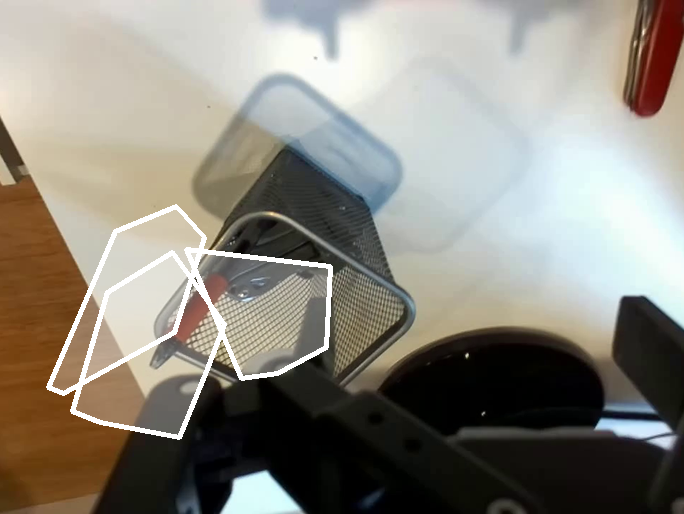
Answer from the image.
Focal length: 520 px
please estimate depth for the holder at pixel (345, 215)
Around 303 mm.
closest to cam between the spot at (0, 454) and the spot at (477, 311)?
The spot at (477, 311).
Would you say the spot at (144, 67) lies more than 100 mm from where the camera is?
Yep.
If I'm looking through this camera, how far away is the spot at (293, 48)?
Around 286 mm.
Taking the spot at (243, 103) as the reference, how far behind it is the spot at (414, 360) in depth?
Around 111 mm.
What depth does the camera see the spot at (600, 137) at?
Around 316 mm.
